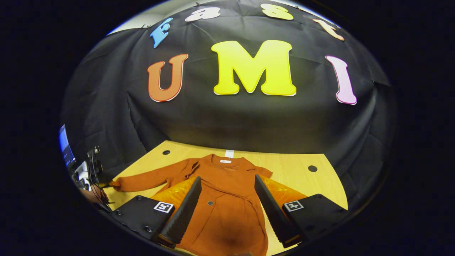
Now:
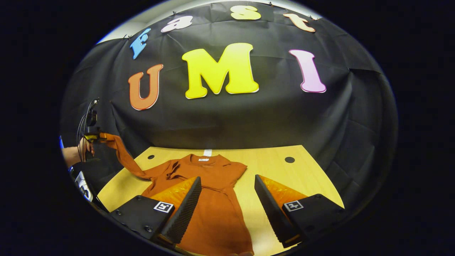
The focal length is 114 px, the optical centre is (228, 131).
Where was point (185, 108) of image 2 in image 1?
[210, 105]
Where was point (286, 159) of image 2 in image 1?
[309, 167]
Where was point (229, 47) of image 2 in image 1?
[266, 43]
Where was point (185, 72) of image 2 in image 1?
[214, 64]
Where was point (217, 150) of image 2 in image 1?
[239, 152]
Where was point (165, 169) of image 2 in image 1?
[183, 168]
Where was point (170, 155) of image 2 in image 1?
[188, 153]
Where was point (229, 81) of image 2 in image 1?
[265, 80]
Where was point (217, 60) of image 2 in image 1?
[252, 55]
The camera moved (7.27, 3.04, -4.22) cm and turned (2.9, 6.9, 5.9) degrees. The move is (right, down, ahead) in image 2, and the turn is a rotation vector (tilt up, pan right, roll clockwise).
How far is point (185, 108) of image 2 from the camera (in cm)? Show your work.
In image 1: (210, 105)
Lens distortion: small
With the camera's turn undone = (210, 105) rotated by (-2.9, -6.9, -5.9) degrees = (193, 113)
Shift in x = 193 - 185 = 8 px, too small to triangulate
Depth by eye ~ 55.6 cm
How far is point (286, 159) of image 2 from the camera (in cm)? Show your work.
In image 1: (309, 167)
Lens distortion: too large to triangulate
Depth by eye ~ 53.0 cm
